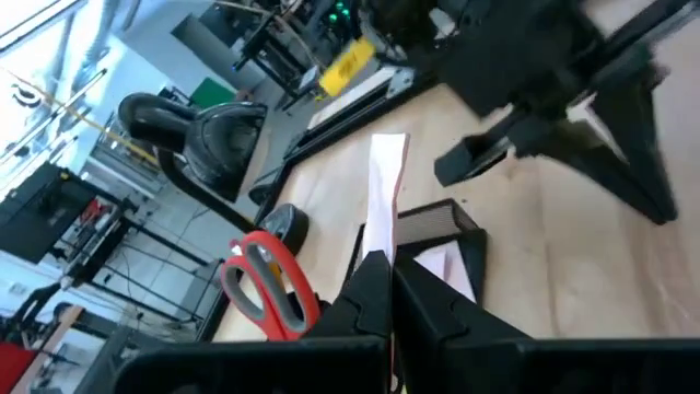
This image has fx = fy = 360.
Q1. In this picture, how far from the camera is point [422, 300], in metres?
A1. 0.073

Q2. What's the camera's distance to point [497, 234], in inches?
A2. 11.2

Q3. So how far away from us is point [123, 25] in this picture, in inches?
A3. 177.3

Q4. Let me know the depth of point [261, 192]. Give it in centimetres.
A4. 70.4

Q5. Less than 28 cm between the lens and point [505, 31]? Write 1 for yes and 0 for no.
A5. 1

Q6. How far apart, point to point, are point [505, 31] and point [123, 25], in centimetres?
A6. 573.0

